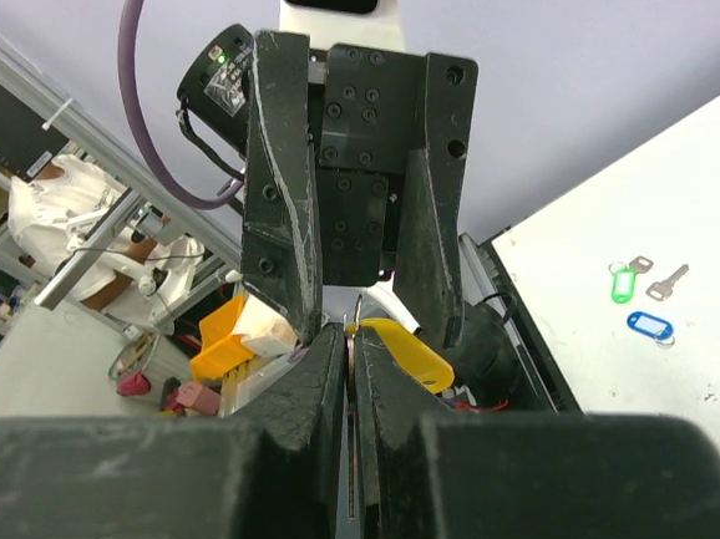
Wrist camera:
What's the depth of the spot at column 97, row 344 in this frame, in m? 2.623
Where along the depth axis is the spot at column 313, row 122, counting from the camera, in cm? 20.2
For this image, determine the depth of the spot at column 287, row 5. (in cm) 21.0
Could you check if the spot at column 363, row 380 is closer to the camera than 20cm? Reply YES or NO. YES
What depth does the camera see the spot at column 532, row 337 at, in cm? 61.6
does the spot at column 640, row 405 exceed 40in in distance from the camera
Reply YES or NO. NO
